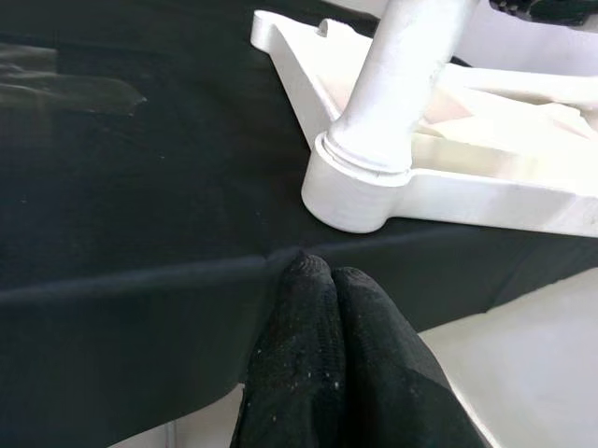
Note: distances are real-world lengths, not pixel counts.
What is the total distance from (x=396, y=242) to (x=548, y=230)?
13.9cm

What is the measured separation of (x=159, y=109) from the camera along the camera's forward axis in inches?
10.16

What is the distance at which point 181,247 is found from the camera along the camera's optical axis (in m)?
0.18

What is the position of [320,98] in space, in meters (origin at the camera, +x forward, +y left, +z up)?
(0.264, -0.010, 0.088)

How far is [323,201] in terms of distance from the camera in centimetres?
20.7

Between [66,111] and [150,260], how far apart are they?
0.13 m

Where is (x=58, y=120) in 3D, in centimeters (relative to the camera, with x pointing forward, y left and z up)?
(21.9, 14.2, 6.0)

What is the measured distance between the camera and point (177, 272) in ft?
0.55

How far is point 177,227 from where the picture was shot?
18.5 centimetres

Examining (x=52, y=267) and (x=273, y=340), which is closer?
(x=273, y=340)

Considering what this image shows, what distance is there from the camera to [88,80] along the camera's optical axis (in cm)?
26.1

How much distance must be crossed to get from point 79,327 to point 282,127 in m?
0.19

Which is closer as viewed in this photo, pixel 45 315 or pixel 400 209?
pixel 45 315

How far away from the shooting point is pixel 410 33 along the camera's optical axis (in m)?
0.16

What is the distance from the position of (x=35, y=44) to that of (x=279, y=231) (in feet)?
0.79

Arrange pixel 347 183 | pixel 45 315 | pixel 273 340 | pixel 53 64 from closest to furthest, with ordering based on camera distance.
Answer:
1. pixel 273 340
2. pixel 45 315
3. pixel 347 183
4. pixel 53 64

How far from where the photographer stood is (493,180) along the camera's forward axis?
23.3 centimetres

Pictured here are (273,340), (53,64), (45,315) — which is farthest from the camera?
(53,64)

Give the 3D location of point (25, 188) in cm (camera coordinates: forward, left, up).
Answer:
(17.4, 12.8, 1.7)

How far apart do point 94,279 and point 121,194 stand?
0.05 meters

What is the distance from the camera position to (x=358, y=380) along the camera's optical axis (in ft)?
0.20

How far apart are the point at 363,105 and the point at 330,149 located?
2.7 cm

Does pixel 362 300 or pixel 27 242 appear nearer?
pixel 362 300
